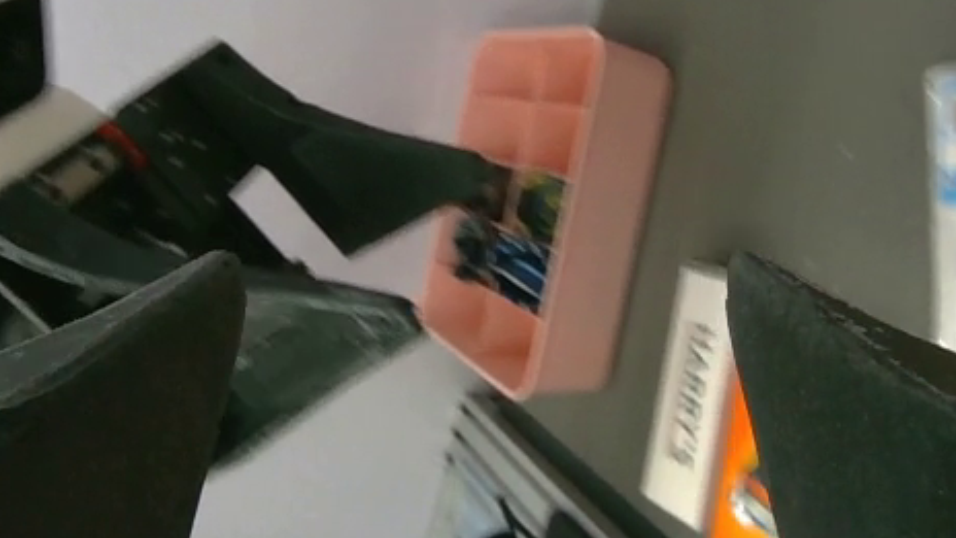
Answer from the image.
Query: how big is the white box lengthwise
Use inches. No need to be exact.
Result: 7 inches
